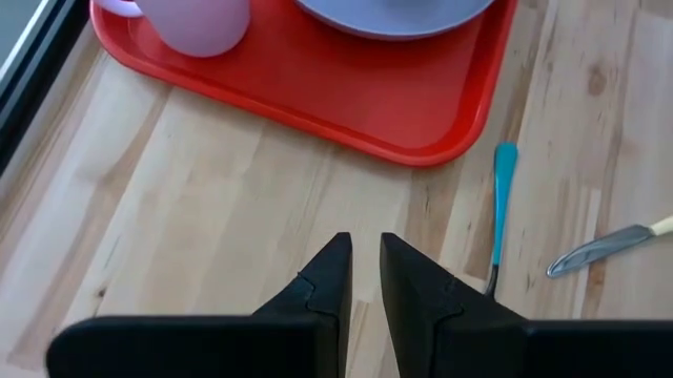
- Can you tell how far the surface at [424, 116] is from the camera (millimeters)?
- Roughly 309 mm
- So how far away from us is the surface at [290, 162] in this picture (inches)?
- Roughly 11.6 in
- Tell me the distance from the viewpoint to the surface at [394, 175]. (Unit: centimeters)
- Roughly 29.9 cm
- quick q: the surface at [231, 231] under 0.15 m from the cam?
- No
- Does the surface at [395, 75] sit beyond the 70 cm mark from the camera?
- No
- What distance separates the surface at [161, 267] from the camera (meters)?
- Roughly 0.269 m
